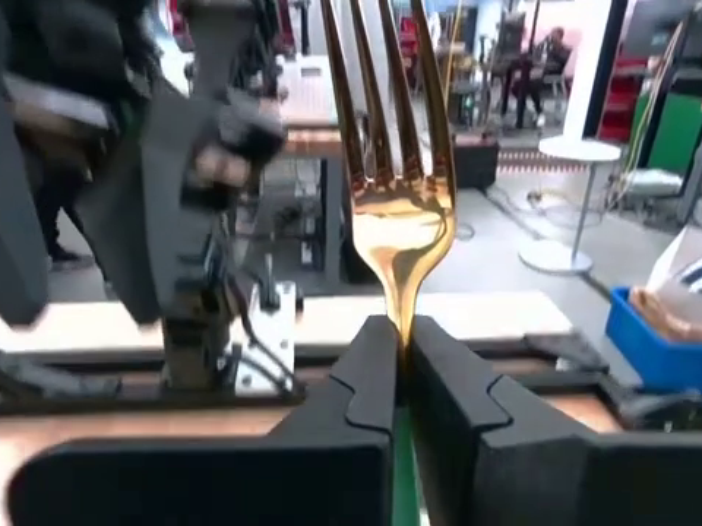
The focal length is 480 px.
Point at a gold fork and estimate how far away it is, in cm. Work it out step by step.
Position in the image: (402, 199)
Endpoints: (350, 183), (453, 169)
Size in pixels = √((453 - 350)² + (183 - 169)²) = 104 px
Actual size ≈ 2.4 cm
Depth = focal length × actual size / size in pixels = 480 × 2.4 / 104 = 11.1 cm
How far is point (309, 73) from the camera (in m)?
1.848
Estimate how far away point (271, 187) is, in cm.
305.8
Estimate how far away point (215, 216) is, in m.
0.224
